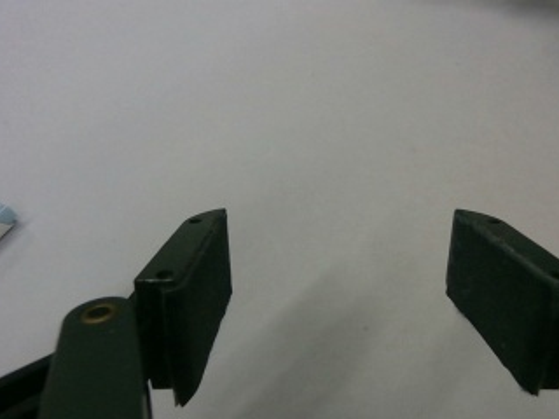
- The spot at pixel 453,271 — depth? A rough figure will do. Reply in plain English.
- Approximately 9 cm.
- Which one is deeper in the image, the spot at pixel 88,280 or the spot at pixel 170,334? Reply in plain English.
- The spot at pixel 88,280 lies farther out.
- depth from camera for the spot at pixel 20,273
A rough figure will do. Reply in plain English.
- The spot at pixel 20,273 sits about 15 cm away.
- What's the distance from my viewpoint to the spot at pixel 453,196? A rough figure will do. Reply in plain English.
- Estimated at 16 cm.
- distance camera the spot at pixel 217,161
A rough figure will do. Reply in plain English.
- It's about 18 cm away.
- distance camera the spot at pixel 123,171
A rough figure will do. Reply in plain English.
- Its depth is about 18 cm.
